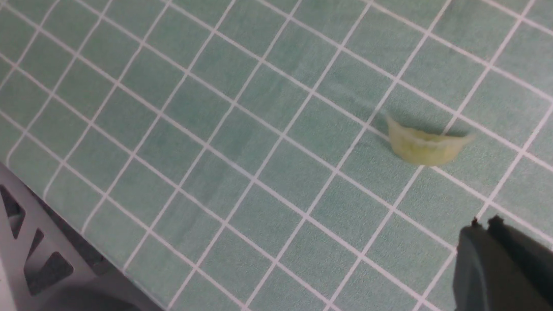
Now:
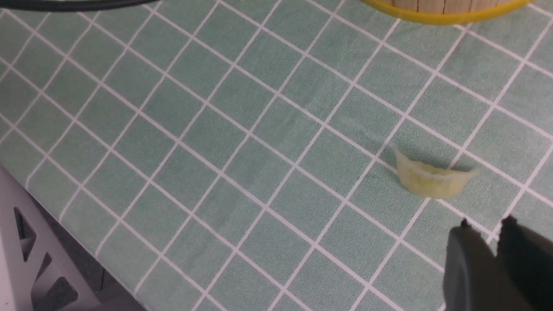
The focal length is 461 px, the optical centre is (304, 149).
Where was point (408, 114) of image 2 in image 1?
[399, 78]
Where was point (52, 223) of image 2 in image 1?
[38, 200]
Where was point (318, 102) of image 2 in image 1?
[304, 68]
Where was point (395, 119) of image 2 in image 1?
[385, 84]
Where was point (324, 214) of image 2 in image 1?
[314, 185]
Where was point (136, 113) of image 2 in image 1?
[115, 85]
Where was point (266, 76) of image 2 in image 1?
[250, 41]
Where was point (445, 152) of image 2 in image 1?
[439, 117]
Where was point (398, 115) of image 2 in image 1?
[389, 80]
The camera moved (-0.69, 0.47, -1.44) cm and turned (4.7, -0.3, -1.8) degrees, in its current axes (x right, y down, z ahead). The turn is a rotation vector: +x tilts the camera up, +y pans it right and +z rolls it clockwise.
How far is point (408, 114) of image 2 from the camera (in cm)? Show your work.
In image 1: (399, 78)
Lens distortion: small
Corrected for the turn = (399, 78) rotated by (-4.7, 0.3, 1.8) degrees = (402, 119)
Shift in x = 402 − 408 = -6 px, too small to triangulate
Depth ≈ 34.9 cm
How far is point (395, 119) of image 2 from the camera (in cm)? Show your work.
In image 1: (385, 84)
Lens distortion: small
Corrected for the turn = (385, 84) rotated by (-4.7, 0.3, 1.8) degrees = (388, 125)
Shift in x = 388 − 395 = -7 px, too small to triangulate
Depth ≈ 35.0 cm
